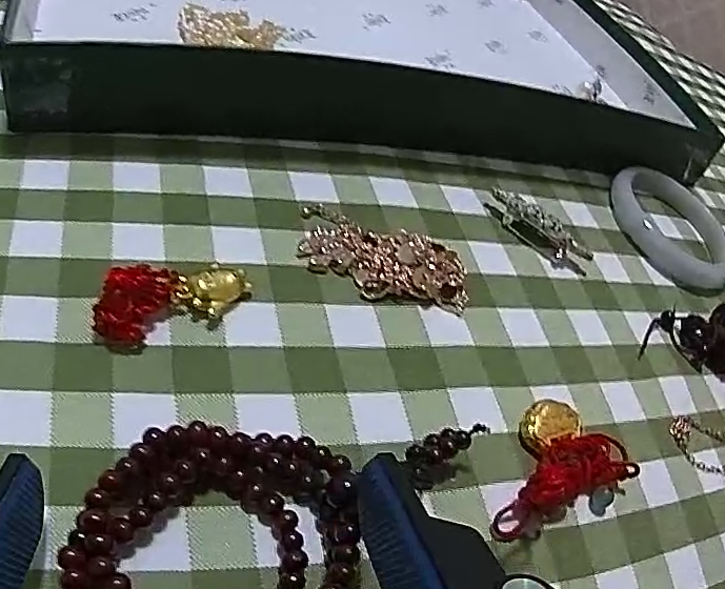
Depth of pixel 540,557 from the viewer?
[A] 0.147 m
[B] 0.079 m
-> A
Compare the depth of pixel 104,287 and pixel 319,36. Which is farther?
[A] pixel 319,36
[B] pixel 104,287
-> A
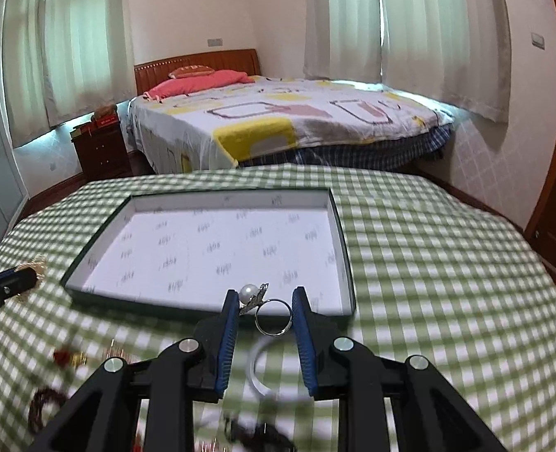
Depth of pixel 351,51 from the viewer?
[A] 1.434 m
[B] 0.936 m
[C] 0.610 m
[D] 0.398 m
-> A
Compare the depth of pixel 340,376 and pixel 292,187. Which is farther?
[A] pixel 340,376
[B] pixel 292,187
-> B
